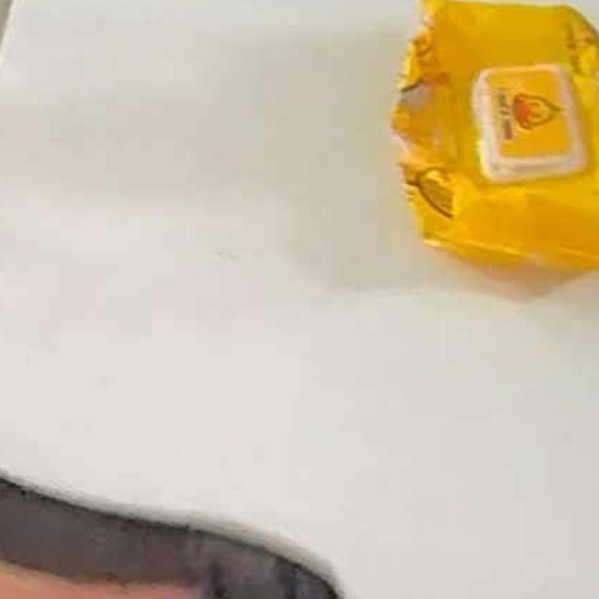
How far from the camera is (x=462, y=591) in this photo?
539mm

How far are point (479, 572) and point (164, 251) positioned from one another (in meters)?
0.27

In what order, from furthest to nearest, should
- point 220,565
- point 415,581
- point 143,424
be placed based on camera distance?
1. point 143,424
2. point 415,581
3. point 220,565

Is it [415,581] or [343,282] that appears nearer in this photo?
[415,581]

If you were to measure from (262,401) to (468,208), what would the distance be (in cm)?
16.4

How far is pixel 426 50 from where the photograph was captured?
64.0 cm

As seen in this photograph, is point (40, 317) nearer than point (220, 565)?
No

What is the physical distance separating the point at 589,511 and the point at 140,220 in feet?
1.04

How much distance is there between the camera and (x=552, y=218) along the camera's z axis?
0.56 meters

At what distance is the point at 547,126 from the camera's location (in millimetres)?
603

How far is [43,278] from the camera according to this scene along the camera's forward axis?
0.61 m

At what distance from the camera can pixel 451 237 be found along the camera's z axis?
0.57 m

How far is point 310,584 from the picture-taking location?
0.49m

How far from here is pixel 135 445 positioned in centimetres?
59.9

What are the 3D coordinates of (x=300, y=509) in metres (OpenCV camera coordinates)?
(0.001, 0.119, 0.573)

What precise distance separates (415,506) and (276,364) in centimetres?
11.6

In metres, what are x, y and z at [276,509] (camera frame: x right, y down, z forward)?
(-0.013, 0.119, 0.575)

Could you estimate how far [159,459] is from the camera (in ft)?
1.96

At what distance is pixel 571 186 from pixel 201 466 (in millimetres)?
271

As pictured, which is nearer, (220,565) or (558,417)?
(220,565)

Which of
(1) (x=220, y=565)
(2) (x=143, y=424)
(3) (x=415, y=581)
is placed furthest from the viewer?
(2) (x=143, y=424)

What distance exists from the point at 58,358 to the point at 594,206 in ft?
1.07

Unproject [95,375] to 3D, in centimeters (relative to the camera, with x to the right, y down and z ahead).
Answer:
(-12.2, 4.6, 60.7)
